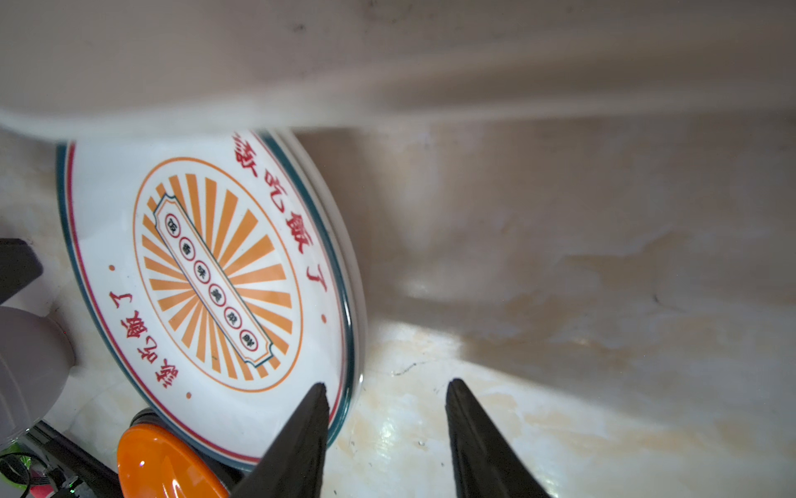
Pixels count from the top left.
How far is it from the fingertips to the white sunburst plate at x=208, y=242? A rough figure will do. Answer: approximately 10 centimeters
